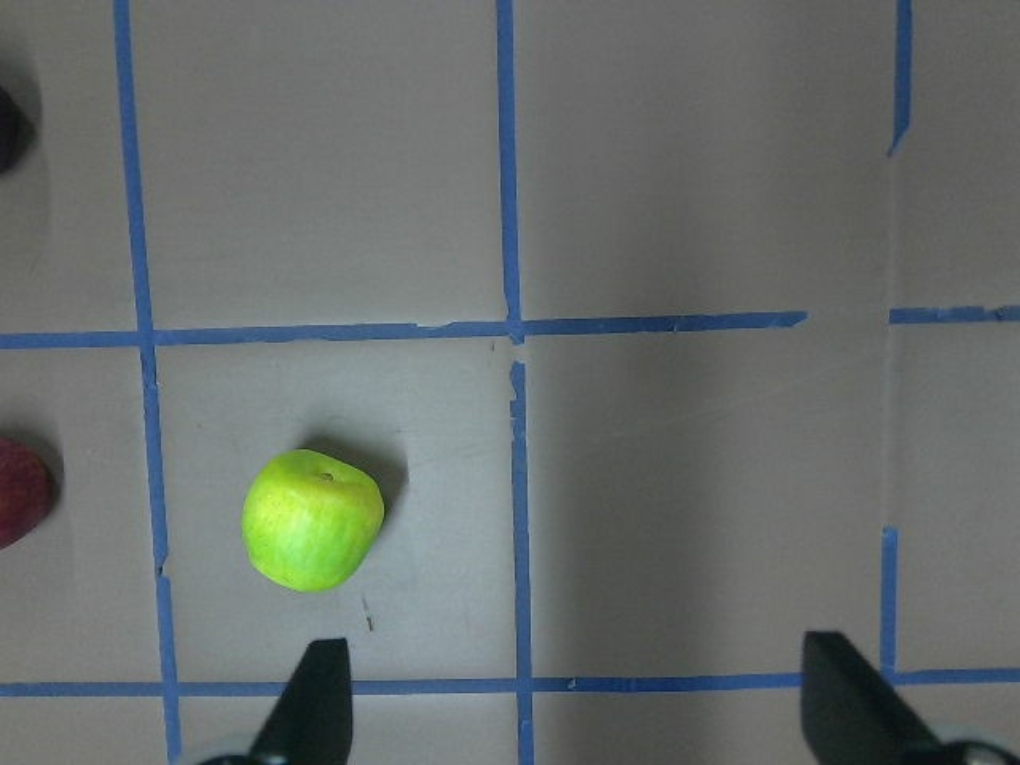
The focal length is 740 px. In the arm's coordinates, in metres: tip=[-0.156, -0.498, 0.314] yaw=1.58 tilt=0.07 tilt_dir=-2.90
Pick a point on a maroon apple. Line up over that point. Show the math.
Maroon apple: pixel (26, 498)
Going straight down, the gripper lands at: (545, 450)
Error right in the image ≈ -0.322 m
Error up in the image ≈ -0.019 m
Image right, in the arm's axes = (cos(yaw), sin(yaw)) = (cos(1.58), sin(1.58)) = (-0.009, 1.000)
Image up, in the arm's axes = (-sin(yaw), cos(yaw)) = (-1.000, -0.009)
Move = error right * image right + error up * image up = -0.322 * (-0.009, 1.000) + (-0.019) * (-1.000, -0.009) = (0.022, -0.322) m
New position = tip + move = (-0.156, -0.498) + (0.022, -0.322) = (-0.134, -0.820) m
Length of the move = sqrt(0.022^2 + (-0.322)^2) = 0.323 m
Lined up before moving (within 0.02 m)? 0.323 >= 0.02, so no
